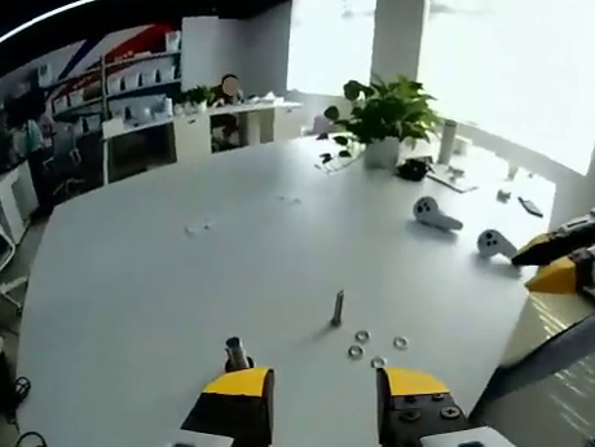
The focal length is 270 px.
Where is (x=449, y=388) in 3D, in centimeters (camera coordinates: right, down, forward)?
(17.9, 19.4, 24.8)

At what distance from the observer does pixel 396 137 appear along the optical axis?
819 millimetres

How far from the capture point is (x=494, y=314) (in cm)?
34.5

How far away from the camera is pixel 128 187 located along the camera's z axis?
0.822 m

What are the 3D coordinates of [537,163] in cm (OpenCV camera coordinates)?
(190.3, -54.7, 155.1)

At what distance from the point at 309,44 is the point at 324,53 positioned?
360mm

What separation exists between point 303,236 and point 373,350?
0.279 meters

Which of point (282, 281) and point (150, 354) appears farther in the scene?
point (282, 281)

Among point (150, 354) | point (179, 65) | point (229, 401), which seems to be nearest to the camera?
point (229, 401)

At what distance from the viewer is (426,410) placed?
0.060 meters

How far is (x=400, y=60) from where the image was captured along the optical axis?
2.190m

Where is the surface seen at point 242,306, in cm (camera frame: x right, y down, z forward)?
(-8.1, 11.8, 38.0)

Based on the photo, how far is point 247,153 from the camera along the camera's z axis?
1090 mm

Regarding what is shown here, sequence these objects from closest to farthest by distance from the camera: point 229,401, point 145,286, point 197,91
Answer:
point 229,401
point 145,286
point 197,91

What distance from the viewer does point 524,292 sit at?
1.253 feet

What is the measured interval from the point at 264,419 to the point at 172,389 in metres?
0.267

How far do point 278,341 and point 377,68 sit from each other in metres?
2.859

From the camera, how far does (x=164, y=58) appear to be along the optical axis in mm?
4003

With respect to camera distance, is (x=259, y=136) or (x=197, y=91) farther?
(x=259, y=136)

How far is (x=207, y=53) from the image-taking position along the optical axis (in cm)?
436.1

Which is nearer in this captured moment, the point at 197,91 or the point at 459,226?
the point at 459,226

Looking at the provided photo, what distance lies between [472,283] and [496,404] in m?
0.238

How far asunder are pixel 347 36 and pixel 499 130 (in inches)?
85.50
